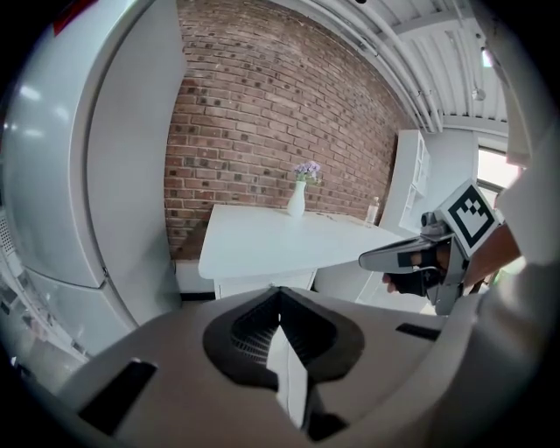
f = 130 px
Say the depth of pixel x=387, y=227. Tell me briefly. Maybe 133.0 cm.
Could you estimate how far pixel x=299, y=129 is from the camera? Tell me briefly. The depth is 75.5 cm.
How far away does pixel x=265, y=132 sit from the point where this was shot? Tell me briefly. Depth: 68.7 cm.
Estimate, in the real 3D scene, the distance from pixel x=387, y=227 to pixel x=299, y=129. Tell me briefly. That's roughly 143.7 cm.
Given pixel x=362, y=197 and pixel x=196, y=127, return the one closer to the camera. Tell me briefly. Should be pixel x=196, y=127.
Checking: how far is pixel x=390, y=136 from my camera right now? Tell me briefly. That's 113.1 cm.
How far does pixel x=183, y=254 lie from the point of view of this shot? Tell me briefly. It's about 73.2 cm away.
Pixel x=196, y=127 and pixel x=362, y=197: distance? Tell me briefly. I'd say 147.3 cm.
